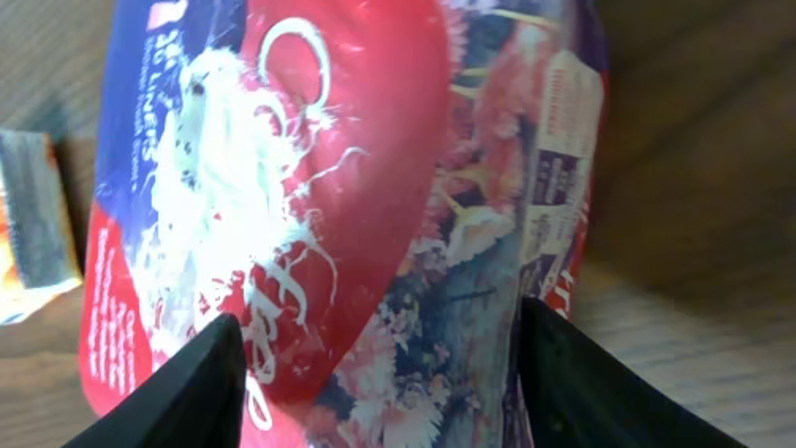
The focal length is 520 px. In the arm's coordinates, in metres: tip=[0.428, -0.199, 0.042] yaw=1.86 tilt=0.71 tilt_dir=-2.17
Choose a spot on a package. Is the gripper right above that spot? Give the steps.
Package: at (2, 195)
Where the gripper would land: (364, 351)
Offset right in the picture ≈ -0.175 m
Offset up in the picture ≈ 0.031 m
Picture right, in the arm's axes = (cos(yaw), sin(yaw)) = (cos(1.86), sin(1.86)) = (-0.285, 0.958)
Picture up, in the arm's axes = (-sin(yaw), cos(yaw)) = (-0.958, -0.285)
Move = offset right × picture right + offset up × picture up = -0.175 × (-0.285, 0.958) + 0.031 × (-0.958, -0.285) = (0.020, -0.176) m
Goal = tip + move = (0.428, -0.199) + (0.020, -0.176) = (0.448, -0.375) m
Distance to move = √(0.020² + (-0.176)²) = 0.177 m
Lined up (within 0.02 m)? 0.177 ≥ 0.02, so no
